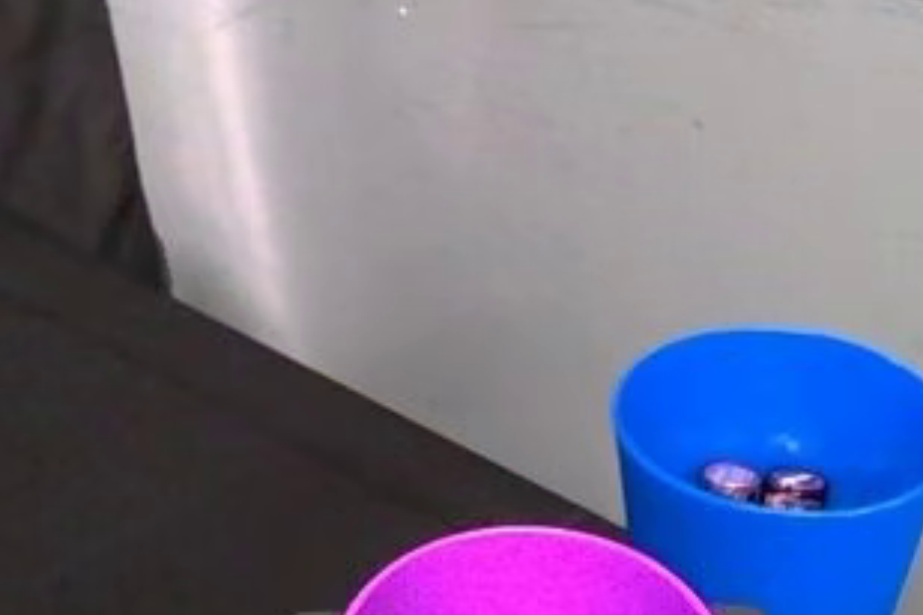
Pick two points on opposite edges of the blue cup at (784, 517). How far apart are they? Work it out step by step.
Actual size ≈ 5.4 cm
Edges: (618, 458), (911, 562)
Apparent size = sqrt((911 - 618)^2 + (562 - 458)^2) = 311 px
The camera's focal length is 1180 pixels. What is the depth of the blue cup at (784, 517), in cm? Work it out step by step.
Distance from the camera = focal length * actual size / apparent size = 1180 * 5.4 / 311 = 20.5 cm
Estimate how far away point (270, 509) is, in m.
0.477
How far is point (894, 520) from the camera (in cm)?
19.8
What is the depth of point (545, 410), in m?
0.901
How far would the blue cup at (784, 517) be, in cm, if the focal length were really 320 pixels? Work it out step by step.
Distance from the camera = focal length * actual size / apparent size = 320 * 5.4 / 311 = 5.6 cm
